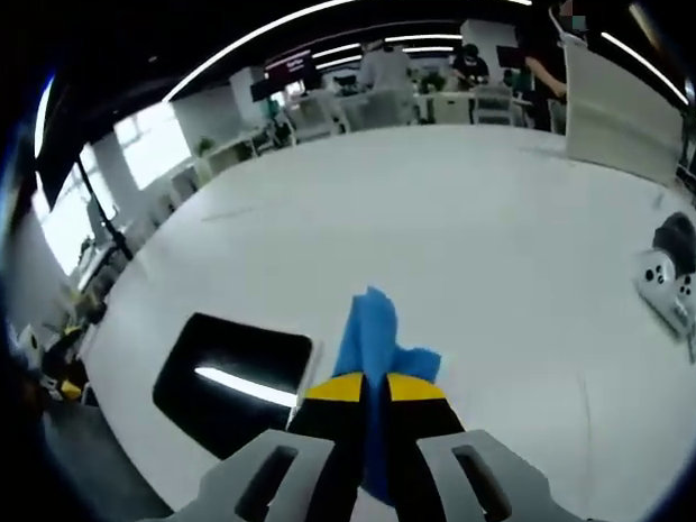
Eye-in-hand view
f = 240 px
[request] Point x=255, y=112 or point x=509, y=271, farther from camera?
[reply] point x=255, y=112
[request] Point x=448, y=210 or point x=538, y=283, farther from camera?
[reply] point x=448, y=210
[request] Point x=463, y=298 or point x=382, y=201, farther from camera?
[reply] point x=382, y=201
